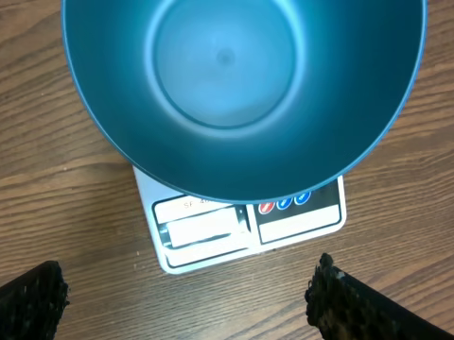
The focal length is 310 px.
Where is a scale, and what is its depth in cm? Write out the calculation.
Position in the image: (208, 232)
Endpoints: (147, 220), (338, 228)
Span in pixels = √((338 - 147)² + (228 - 220)²) = 191 px
Physical span ≈ 15.1 cm
Depth = focal length · physical span / span in pixels = 310 · 15.1 / 191 = 24.5 cm
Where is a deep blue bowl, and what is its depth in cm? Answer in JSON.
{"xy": [244, 93], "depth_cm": 20.6}
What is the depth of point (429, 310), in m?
0.274
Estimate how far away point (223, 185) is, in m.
0.159
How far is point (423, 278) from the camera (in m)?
0.271
